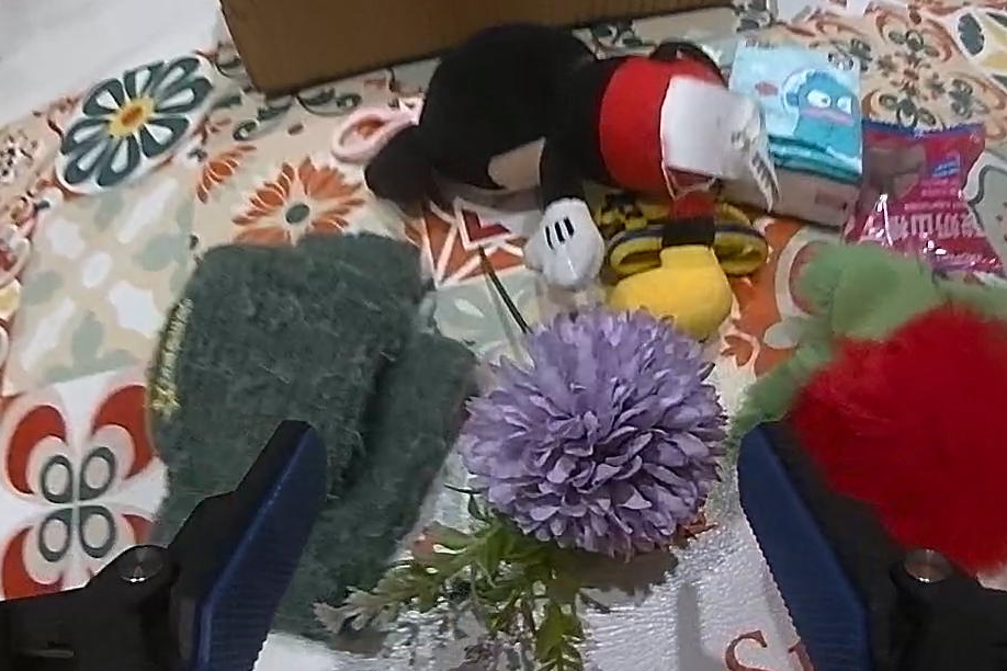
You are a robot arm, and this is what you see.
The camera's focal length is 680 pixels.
I'm curious how wide the purple flower is. In mm, please. A rough figure will do.
54
Depth estimate for the purple flower, please. In mm, please. A rough figure will do.
134
